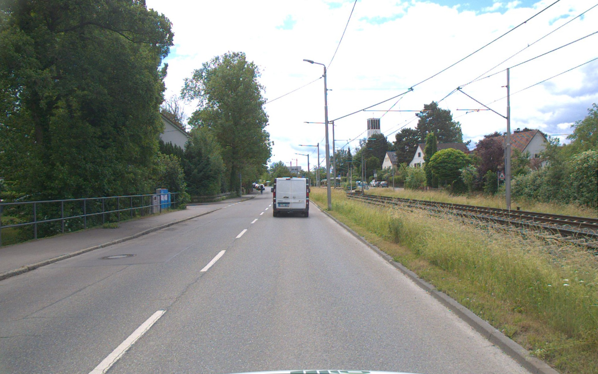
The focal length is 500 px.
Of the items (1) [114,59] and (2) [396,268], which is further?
(1) [114,59]

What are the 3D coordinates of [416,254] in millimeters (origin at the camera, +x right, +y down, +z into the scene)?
(2314, 1379, 10312)

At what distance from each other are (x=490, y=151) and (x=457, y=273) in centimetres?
4797

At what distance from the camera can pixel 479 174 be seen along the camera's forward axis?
5607cm

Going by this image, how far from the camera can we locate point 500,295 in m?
6.58

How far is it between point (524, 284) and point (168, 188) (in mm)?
31867

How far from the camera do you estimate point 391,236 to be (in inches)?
533

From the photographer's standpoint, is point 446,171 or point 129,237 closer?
point 129,237

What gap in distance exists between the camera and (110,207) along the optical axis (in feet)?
83.0

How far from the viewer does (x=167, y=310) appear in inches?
245

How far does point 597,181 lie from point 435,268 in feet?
101

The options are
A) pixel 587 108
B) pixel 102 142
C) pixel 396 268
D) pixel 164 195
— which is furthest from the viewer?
pixel 587 108

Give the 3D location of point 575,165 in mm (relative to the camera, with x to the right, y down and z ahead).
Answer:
(19896, -1305, 36861)

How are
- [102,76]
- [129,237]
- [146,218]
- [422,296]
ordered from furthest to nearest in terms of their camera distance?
[146,218]
[102,76]
[129,237]
[422,296]

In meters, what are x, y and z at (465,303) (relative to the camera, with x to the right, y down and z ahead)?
(2.07, 1.46, 6.43)

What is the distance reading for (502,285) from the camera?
6.78 metres

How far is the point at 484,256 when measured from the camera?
827 centimetres

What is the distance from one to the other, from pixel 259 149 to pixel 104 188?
151 ft

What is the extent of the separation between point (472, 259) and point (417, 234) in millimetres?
3017

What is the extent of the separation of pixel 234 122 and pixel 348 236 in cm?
5701

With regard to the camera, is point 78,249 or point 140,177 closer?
point 78,249

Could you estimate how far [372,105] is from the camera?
3175cm

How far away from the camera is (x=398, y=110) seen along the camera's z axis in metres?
31.8
